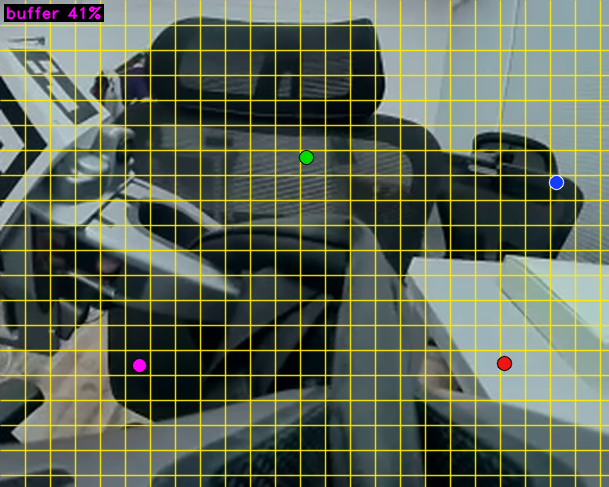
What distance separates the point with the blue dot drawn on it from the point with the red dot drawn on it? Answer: About 58.4 cm apart.
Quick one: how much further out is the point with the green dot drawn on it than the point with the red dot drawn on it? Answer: Looks like 12.0 cm.
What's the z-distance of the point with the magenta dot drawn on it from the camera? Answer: About 40.0 cm.
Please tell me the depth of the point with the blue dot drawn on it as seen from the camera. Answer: 59.1 cm.
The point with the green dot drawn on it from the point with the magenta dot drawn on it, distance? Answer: I'd say 36.1 cm.
